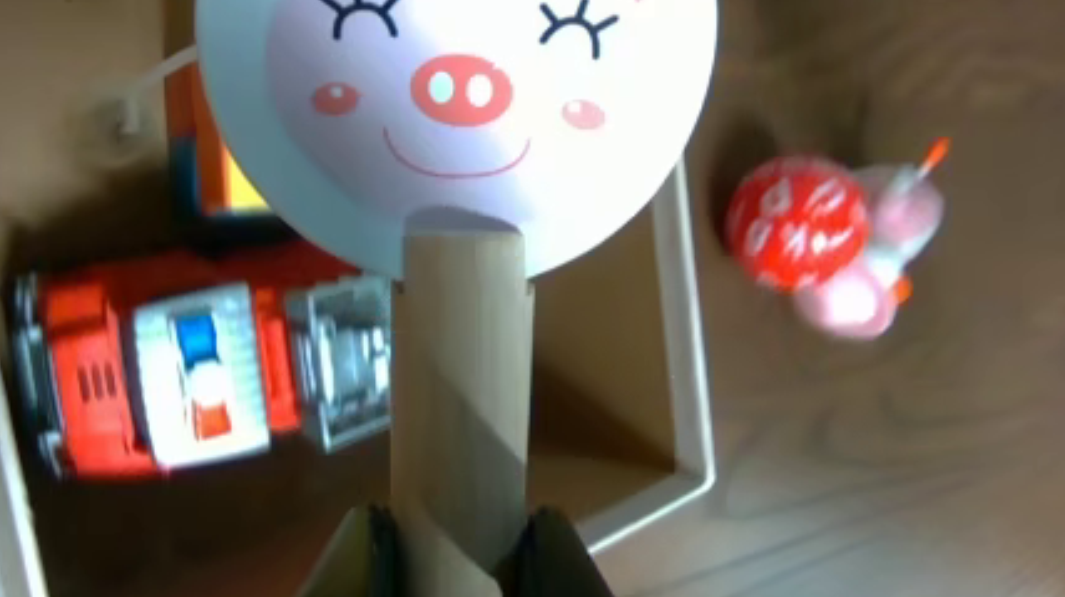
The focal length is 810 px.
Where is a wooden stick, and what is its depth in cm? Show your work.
Position in the image: (466, 302)
Opposite edges: (391, 470), (522, 472)
Span in the image = √((522 − 391)² + (472 − 470)²) = 131 px
Physical span ≈ 1.4 cm
Distance = focal length × physical span ÷ span in the image = 810 × 1.4 ÷ 131 = 8.7 cm
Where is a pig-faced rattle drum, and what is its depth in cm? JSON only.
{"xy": [461, 1], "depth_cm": 8.8}
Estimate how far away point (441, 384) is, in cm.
8.2
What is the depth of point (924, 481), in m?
0.540
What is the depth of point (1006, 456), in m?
0.614
